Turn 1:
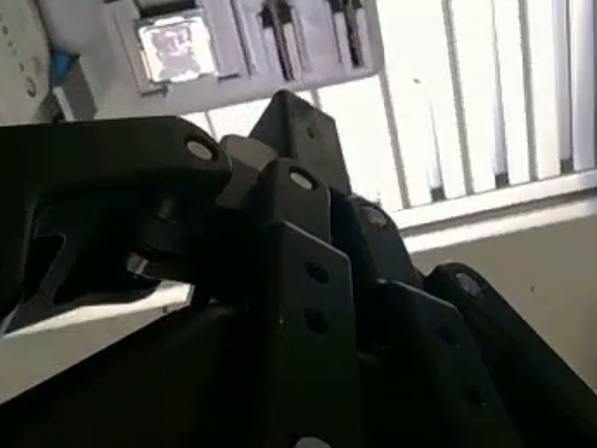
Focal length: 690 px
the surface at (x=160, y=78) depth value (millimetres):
353
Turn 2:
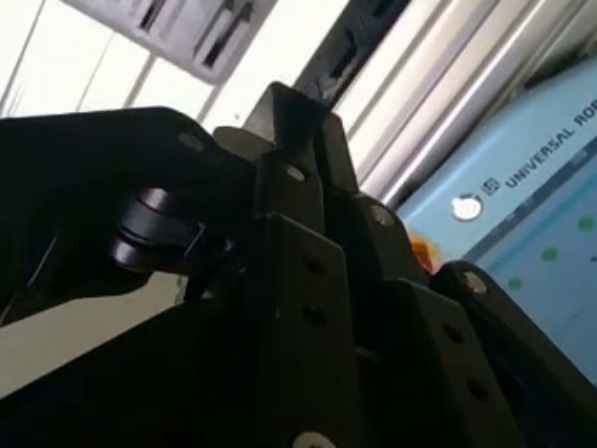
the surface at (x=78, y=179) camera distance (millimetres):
91
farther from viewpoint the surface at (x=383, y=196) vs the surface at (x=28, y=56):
surface at (x=383, y=196)
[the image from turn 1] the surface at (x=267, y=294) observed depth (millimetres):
85
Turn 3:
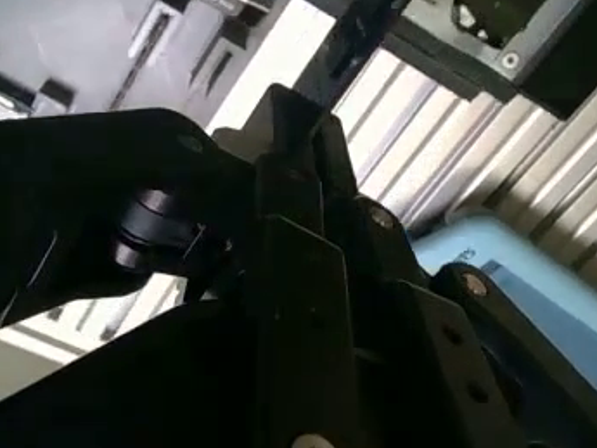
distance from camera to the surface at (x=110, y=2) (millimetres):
339
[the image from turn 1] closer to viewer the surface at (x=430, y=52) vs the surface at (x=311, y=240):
surface at (x=311, y=240)
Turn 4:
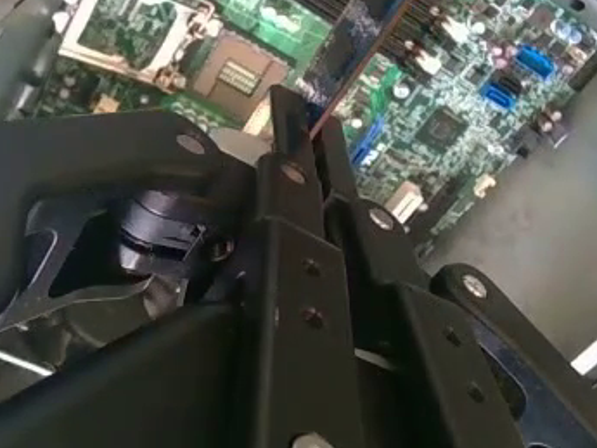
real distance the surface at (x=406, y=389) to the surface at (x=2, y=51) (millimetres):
201
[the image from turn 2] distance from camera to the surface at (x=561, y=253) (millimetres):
410
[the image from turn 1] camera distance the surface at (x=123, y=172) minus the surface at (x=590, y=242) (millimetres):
-1036
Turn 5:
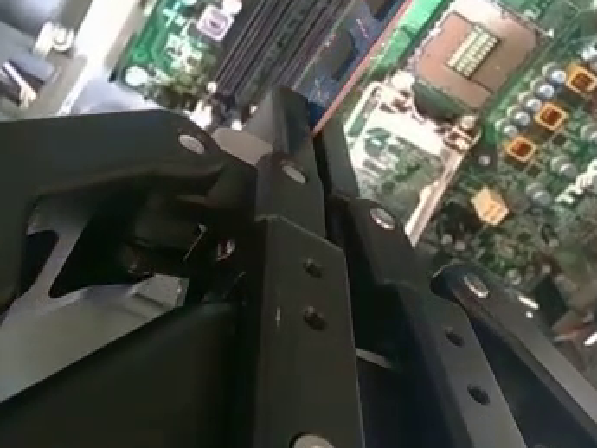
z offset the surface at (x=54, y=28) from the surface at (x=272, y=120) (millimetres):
111
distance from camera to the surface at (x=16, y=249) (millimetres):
73
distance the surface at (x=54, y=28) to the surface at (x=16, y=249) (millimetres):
208
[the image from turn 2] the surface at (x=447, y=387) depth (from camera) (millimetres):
80
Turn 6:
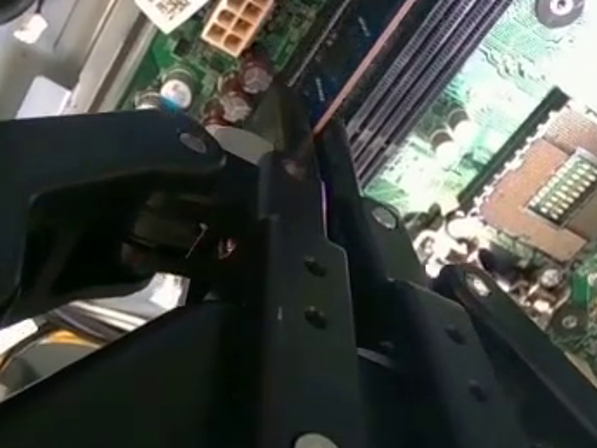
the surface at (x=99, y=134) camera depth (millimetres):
97
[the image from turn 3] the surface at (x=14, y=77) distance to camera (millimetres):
361
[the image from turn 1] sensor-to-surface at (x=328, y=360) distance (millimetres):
79
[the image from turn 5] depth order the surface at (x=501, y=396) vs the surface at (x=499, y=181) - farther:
surface at (x=499, y=181)
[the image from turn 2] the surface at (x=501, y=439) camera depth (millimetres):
76
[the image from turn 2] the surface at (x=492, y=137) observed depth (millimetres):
362
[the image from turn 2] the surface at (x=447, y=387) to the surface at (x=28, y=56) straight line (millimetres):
344
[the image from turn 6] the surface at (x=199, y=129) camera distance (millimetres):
116
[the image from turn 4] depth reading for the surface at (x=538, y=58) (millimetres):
349
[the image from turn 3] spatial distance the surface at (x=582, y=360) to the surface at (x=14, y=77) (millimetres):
393
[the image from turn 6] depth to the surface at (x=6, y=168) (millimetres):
82
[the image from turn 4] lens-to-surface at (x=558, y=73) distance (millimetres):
359
